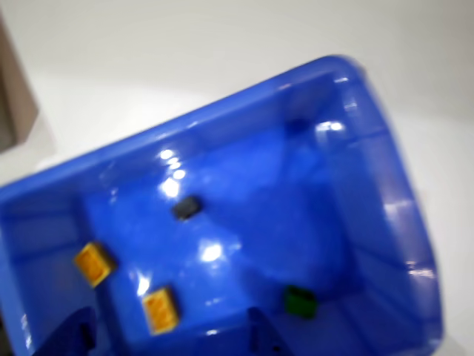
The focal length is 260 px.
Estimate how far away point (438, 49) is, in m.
0.166
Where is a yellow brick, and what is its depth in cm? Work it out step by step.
Pixel: (96, 265)
Edge pixels: (83, 248), (105, 277)
Size in pixels = √((105 - 83)² + (277 - 248)²) = 36 px
True size ≈ 2.6 cm
Distance from the camera = focal length · true size / size in pixels = 260 · 2.6 / 36 = 18.8 cm
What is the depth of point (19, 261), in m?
0.148
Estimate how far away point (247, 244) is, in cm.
18.2
